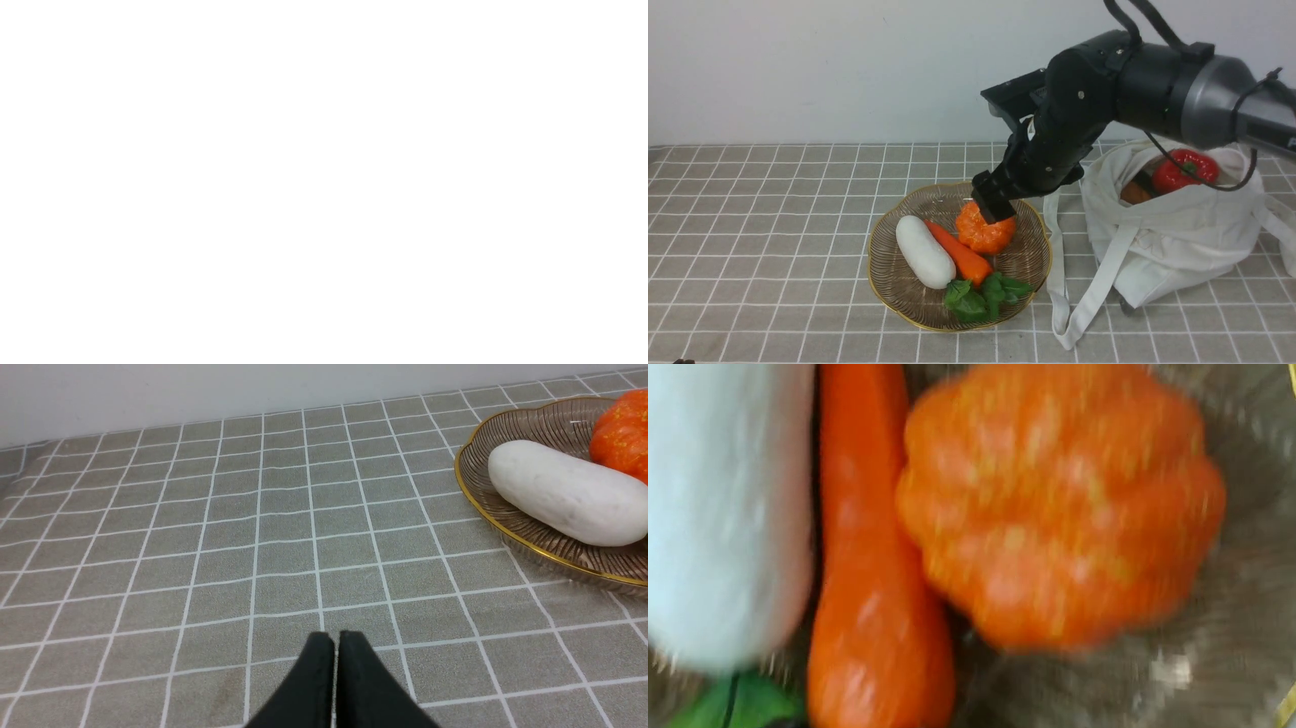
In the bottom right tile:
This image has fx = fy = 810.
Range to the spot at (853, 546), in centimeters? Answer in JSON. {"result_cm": 20.7}
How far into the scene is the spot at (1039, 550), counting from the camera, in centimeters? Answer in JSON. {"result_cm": 19.2}
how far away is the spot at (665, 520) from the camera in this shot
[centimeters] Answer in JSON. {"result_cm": 20.0}
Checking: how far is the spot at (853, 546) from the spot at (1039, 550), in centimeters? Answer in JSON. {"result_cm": 4.8}
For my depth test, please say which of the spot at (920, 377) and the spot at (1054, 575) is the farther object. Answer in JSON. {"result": "spot at (920, 377)"}
